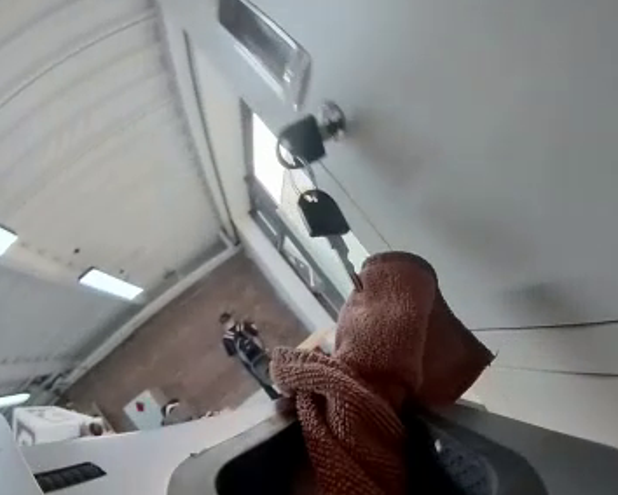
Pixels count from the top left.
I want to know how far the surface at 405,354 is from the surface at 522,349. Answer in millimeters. 75 millimeters
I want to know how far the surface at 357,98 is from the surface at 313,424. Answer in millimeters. 125 millimeters
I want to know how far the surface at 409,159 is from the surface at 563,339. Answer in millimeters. 102 millimeters
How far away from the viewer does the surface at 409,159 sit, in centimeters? 10.2 centimeters
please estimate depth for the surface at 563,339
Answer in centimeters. 7.5 centimeters
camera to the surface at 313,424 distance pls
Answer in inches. 2.8 inches
